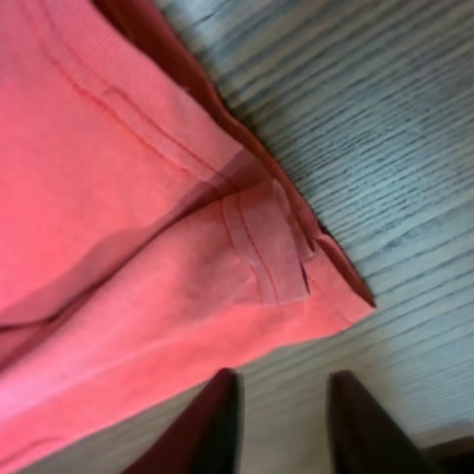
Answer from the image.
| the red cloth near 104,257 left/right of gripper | left |
